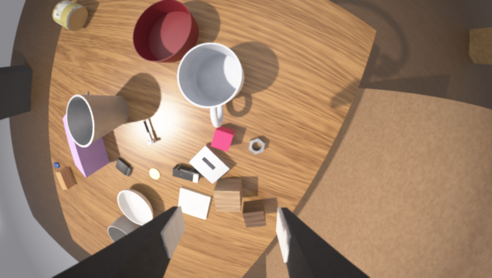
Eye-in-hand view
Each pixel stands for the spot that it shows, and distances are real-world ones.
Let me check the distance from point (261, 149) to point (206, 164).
10.3 cm.

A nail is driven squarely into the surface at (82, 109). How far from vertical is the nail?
83°.

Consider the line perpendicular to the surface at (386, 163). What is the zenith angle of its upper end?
90°.

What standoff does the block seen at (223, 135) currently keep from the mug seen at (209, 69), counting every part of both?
1.1 cm.

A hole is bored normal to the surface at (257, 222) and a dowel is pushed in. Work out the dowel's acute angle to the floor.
90°.

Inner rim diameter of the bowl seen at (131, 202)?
9.7 cm.

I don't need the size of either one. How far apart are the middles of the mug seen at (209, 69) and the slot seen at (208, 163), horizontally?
15.1 cm.

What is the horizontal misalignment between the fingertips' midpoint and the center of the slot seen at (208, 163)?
9.2 cm.

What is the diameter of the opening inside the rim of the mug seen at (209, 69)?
8.3 cm.

